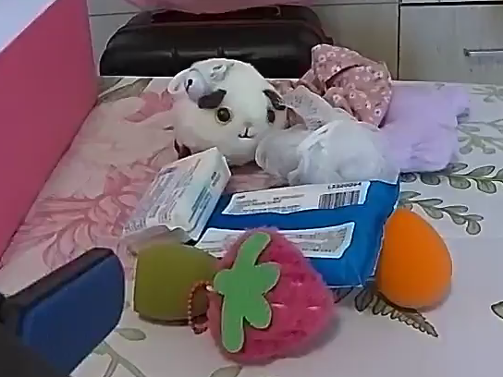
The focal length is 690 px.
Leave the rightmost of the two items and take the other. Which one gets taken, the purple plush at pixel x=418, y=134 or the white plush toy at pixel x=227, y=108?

the white plush toy

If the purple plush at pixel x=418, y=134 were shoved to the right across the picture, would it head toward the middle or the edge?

the edge

